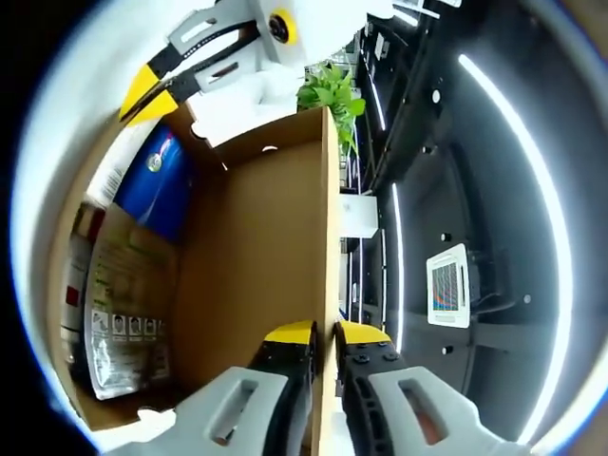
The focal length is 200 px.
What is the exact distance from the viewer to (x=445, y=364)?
1.799 meters

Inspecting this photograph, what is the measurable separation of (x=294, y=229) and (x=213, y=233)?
0.101 m

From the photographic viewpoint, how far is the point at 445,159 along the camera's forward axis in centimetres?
238.7

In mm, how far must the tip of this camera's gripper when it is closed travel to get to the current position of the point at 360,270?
5931

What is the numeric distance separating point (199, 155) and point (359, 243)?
594.4cm

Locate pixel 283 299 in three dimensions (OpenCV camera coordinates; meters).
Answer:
(-0.027, 0.052, 0.145)

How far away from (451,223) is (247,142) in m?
2.794

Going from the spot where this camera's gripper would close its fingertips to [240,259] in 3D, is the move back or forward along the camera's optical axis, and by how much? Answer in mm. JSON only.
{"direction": "forward", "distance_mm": 45}

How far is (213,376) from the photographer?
13.5 cm

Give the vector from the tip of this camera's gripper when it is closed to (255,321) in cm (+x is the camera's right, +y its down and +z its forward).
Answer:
(-6.3, 1.8, 1.7)

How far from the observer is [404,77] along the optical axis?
3145 millimetres

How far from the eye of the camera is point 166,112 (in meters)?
0.102

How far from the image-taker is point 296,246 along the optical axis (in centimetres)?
15.9

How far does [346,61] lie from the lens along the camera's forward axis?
15.716ft

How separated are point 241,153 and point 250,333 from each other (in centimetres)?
19.8

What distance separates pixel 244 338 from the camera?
0.141 meters

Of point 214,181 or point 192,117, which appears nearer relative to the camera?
point 192,117

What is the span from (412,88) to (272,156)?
4381mm

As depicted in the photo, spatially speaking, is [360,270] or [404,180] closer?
[404,180]

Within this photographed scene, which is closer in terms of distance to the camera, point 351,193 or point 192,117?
point 192,117

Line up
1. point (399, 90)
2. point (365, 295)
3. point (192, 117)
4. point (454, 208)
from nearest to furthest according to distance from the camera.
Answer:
point (192, 117) < point (454, 208) < point (399, 90) < point (365, 295)

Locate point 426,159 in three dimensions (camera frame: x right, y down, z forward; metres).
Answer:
(1.801, -1.221, 2.884)

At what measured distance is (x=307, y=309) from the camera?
5.31 inches

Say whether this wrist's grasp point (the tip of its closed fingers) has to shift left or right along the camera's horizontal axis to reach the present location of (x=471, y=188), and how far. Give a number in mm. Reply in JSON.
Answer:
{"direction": "right", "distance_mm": 1843}

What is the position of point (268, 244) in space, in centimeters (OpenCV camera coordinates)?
(-4.4, 1.1, 17.0)

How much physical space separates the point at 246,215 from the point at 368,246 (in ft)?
19.177

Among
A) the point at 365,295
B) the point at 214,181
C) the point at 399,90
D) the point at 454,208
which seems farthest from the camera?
the point at 365,295
